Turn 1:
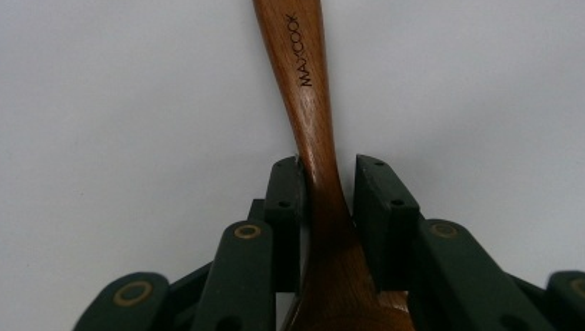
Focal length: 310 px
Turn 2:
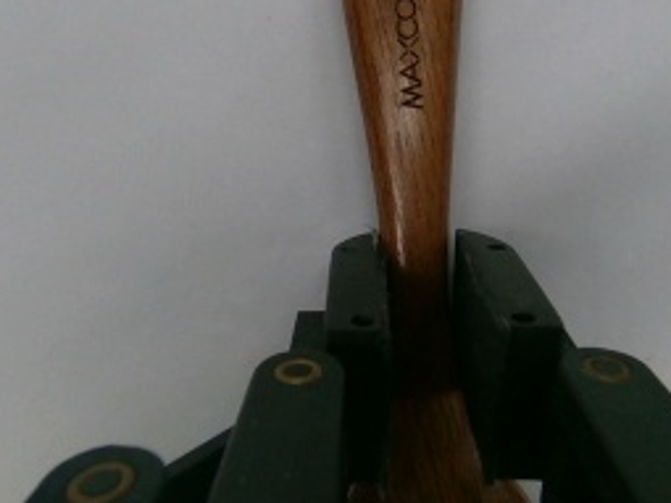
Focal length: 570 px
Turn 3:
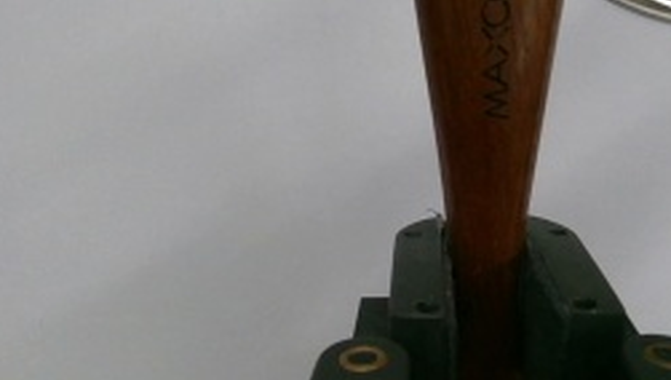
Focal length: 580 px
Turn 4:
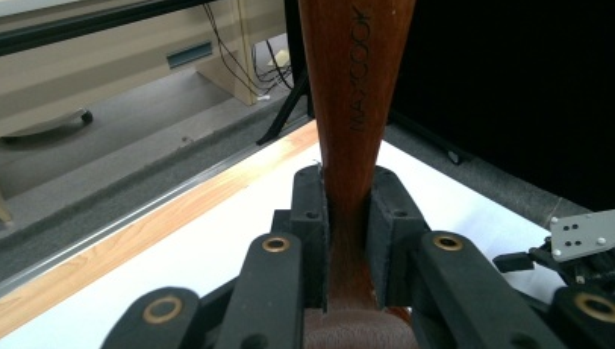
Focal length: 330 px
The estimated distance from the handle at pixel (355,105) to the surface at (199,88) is 2190 mm.
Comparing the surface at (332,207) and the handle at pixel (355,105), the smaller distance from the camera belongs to the handle at pixel (355,105).
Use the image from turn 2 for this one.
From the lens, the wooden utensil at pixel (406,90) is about 85 mm away.
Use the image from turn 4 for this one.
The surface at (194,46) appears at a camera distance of 1504 mm.
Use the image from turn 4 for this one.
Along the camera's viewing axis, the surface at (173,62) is 1472 mm out.
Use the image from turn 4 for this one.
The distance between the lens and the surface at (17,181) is 1495 mm.
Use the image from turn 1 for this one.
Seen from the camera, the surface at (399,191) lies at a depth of 74 mm.
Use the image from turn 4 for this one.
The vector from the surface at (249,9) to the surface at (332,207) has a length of 1718 mm.
